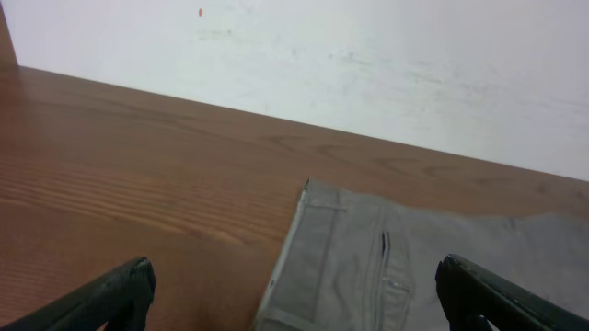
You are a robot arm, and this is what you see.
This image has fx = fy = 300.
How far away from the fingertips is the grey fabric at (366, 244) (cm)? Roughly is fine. 28
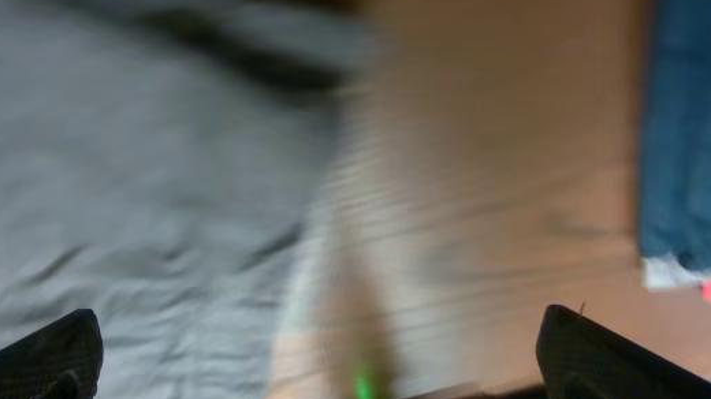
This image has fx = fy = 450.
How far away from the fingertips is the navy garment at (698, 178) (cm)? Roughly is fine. 26
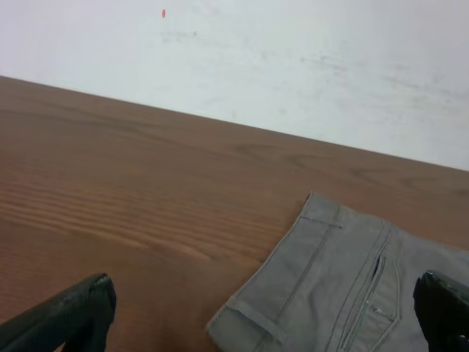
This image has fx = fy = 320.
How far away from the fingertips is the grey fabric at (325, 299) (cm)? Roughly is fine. 23
